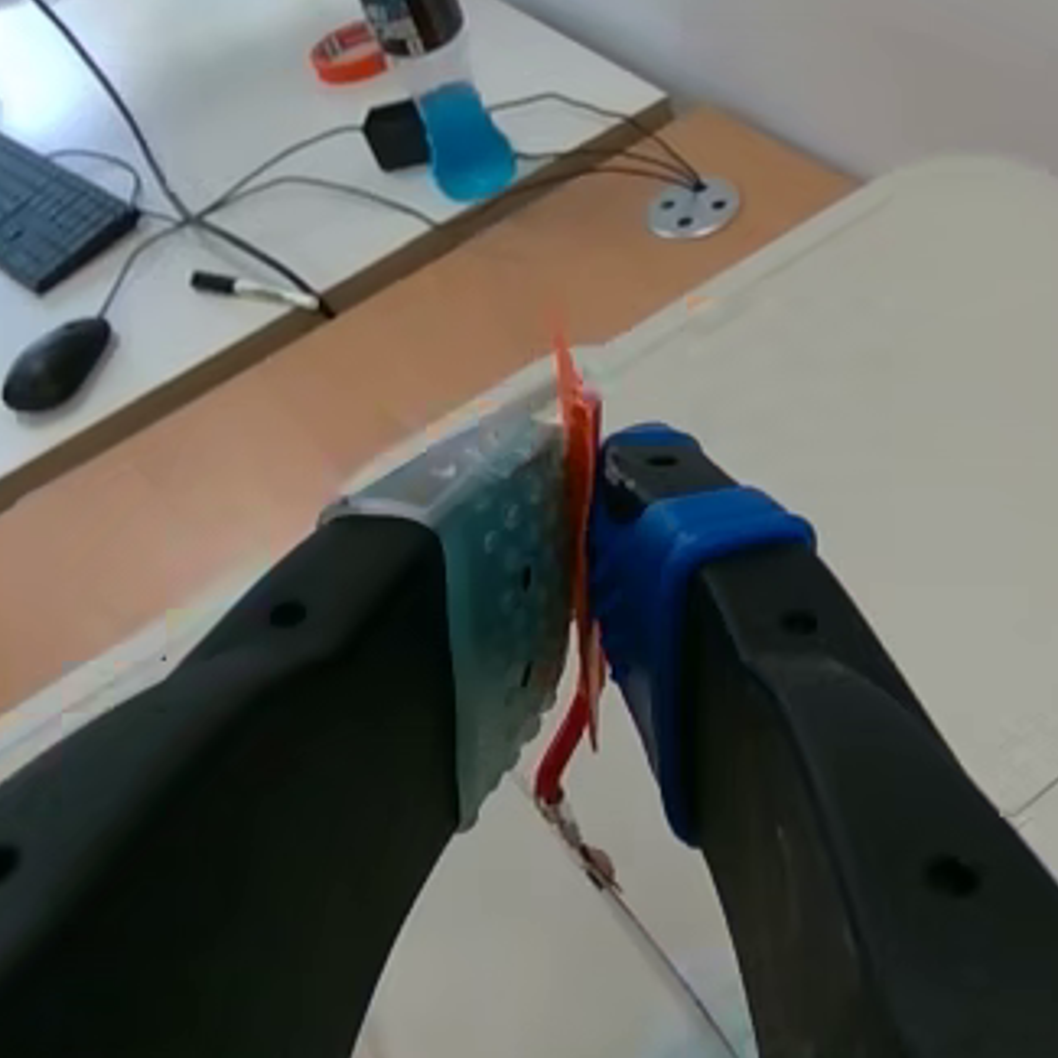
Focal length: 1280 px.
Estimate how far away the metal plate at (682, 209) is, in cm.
98.0
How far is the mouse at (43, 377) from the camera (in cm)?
98.8
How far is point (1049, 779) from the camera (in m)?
0.38
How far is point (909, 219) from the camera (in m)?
0.56
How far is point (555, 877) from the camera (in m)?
0.38
